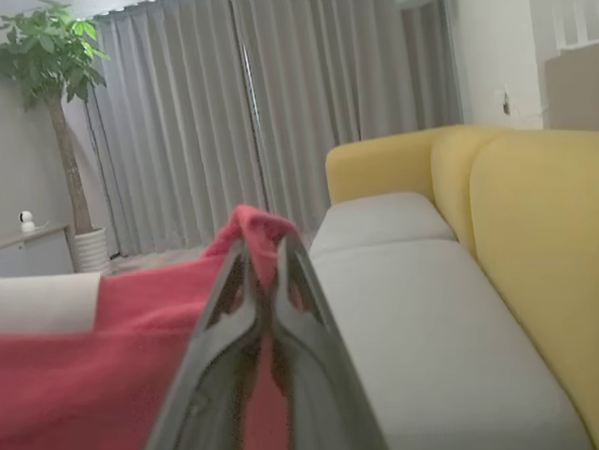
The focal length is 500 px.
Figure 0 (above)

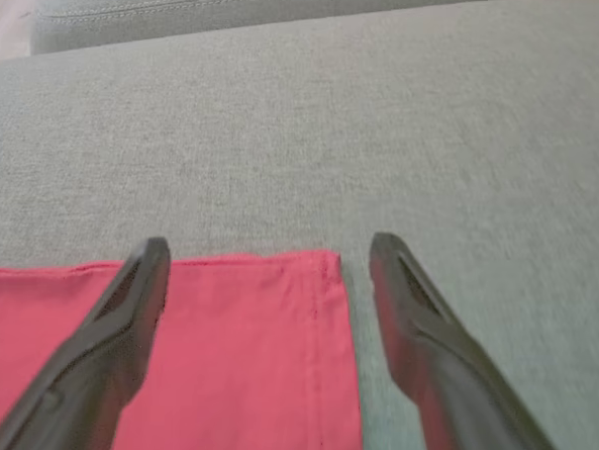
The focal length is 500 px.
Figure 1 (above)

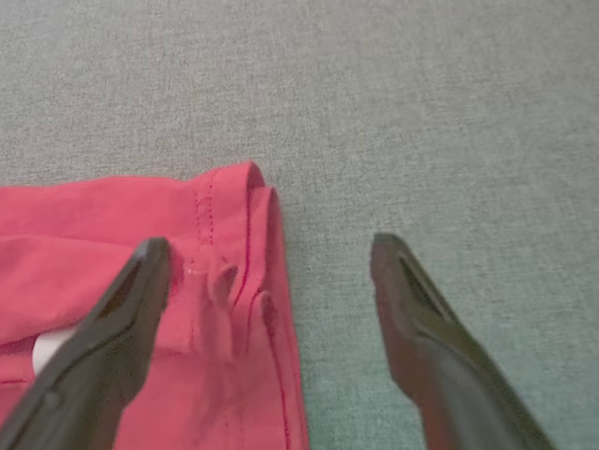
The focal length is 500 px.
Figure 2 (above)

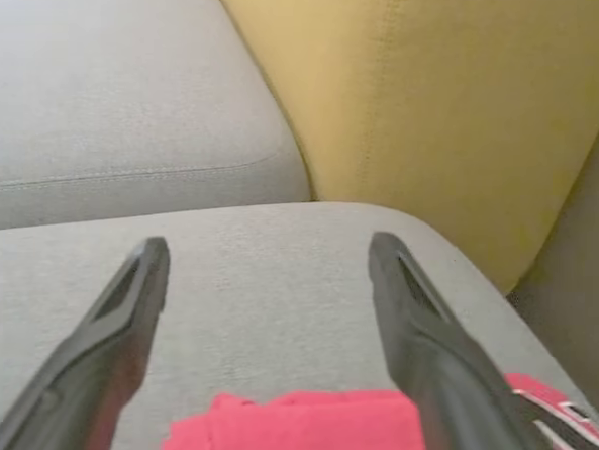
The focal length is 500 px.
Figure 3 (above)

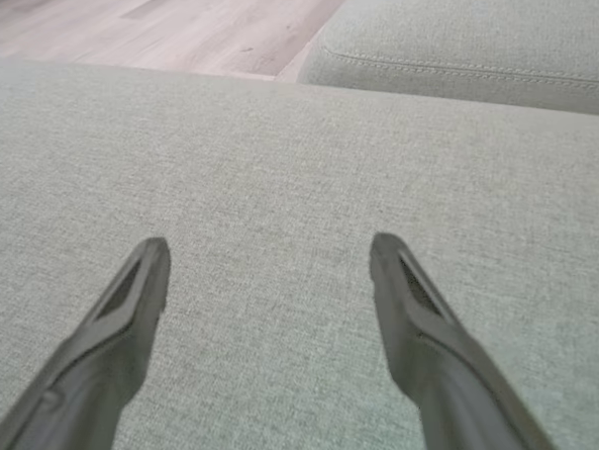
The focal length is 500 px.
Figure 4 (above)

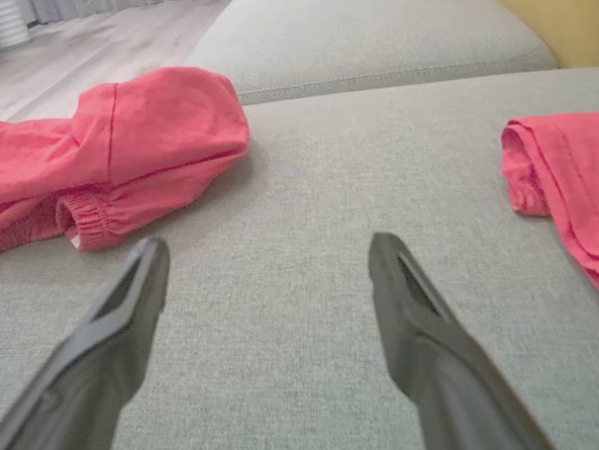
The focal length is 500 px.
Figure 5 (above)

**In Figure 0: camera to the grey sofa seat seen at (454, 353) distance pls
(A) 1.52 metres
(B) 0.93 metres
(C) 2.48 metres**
(B) 0.93 metres

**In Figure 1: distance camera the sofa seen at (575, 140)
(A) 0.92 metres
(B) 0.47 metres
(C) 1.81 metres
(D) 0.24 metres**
(D) 0.24 metres

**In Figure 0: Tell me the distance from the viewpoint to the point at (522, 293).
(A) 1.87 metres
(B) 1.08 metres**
(B) 1.08 metres

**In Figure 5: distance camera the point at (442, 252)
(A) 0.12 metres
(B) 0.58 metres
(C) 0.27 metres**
(C) 0.27 metres

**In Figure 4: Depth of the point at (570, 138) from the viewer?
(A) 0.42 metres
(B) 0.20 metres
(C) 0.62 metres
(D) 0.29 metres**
(D) 0.29 metres

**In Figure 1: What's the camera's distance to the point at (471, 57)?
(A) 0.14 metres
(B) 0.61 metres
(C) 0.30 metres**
(C) 0.30 metres

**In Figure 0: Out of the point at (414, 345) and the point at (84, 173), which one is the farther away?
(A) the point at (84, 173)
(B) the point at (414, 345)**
(A) the point at (84, 173)

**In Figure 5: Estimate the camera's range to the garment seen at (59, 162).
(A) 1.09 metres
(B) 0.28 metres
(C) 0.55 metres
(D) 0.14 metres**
(B) 0.28 metres

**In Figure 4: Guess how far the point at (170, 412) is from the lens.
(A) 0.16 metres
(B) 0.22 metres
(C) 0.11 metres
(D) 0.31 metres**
(A) 0.16 metres

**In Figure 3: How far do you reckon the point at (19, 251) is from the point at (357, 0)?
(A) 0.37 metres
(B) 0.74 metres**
(A) 0.37 metres

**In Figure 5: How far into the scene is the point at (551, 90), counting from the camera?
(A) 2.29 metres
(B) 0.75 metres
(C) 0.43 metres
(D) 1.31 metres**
(C) 0.43 metres

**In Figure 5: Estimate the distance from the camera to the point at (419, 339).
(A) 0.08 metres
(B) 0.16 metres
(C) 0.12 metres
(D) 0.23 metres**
(A) 0.08 metres

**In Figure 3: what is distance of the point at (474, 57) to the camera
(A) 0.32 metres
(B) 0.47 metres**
(B) 0.47 metres

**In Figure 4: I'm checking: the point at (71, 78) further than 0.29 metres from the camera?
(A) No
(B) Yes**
(B) Yes

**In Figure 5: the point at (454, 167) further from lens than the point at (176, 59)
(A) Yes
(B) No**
(B) No

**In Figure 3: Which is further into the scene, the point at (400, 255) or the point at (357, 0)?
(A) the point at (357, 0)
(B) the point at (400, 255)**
(A) the point at (357, 0)

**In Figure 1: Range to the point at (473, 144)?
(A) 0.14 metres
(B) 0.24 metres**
(B) 0.24 metres

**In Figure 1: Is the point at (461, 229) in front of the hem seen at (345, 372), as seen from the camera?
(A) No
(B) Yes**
(A) No

